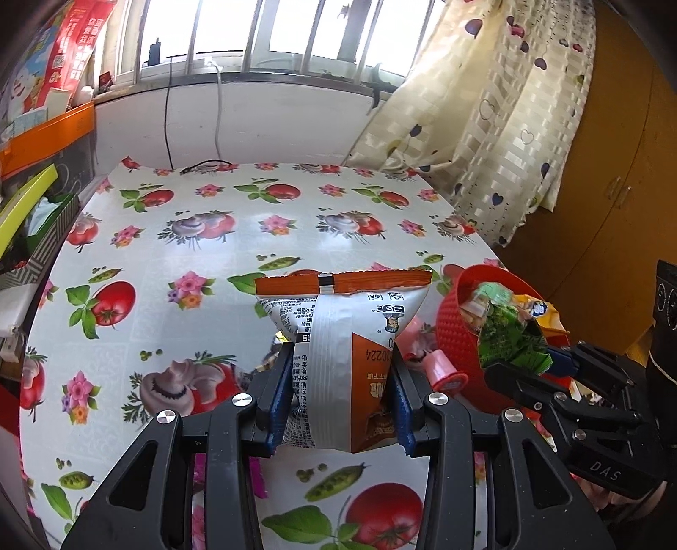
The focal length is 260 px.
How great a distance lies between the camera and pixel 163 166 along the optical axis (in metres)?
0.505

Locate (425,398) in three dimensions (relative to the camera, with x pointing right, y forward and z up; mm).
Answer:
(30, 78, -38)

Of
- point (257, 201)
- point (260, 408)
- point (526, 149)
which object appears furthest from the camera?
point (526, 149)

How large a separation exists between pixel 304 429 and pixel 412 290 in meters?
0.075

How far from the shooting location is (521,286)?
33.2 cm

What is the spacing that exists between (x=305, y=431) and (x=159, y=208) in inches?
17.08

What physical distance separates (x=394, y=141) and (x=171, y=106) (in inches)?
22.57

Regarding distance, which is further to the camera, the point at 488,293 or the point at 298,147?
the point at 298,147

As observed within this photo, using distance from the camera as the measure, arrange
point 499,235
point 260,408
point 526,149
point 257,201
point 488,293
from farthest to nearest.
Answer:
1. point 499,235
2. point 526,149
3. point 257,201
4. point 488,293
5. point 260,408

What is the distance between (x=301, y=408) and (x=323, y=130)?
66.0 cm

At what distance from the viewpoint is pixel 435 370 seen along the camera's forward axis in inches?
8.96

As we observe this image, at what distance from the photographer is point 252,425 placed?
7.0 cm

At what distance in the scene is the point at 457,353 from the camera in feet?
0.783

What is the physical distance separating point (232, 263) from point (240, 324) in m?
0.092

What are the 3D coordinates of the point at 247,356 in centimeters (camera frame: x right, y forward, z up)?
(-8.3, 22.7, -6.7)

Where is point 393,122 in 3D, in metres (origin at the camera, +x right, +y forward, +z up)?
(0.145, 0.559, 0.409)

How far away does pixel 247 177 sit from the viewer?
482 millimetres

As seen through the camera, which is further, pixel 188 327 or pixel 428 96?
pixel 428 96

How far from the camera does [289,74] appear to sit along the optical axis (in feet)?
1.503

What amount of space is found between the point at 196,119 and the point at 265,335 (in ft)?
1.818

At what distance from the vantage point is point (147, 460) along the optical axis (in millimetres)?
46

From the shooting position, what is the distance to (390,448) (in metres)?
0.191

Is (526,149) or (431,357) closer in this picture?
(431,357)
